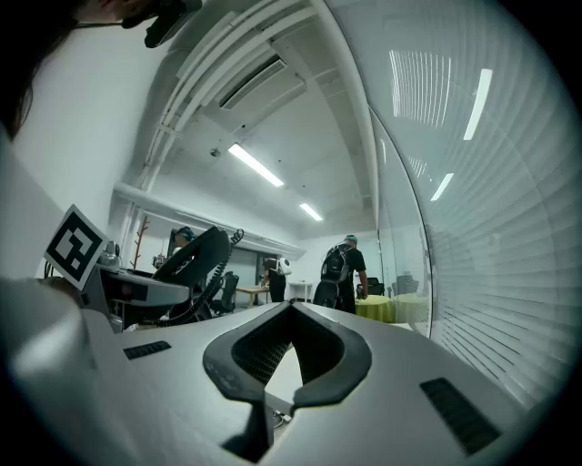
[request] What is the distance between the camera and the point at 208,128? Answer in m. Use a full sentence.
[reply] The distance between the lens and the point at 208,128 is 1.84 meters.
[request] 0.1 meters — is the handset near 195,258 closer than that to the camera? Answer yes or no.
[reply] no
[request] The point at 393,273 is less than 0.9 meters from camera, true? Answer yes or no.
[reply] no
[request] Kindly provide the distance between the point at 338,128 and the handset near 195,258. Answer in m. Use a full sentence.
[reply] The real-world distance between the point at 338,128 and the handset near 195,258 is approximately 2.91 meters.
[request] Please estimate how far the point at 282,188 lies from the point at 393,273. Answer in m. Reply in plain English.
[reply] Straight-line distance, the point at 282,188 to the point at 393,273: 3.29 meters.
[request] Is the point at 282,188 farther from the camera than the point at 407,207? Answer yes or no.
[reply] yes
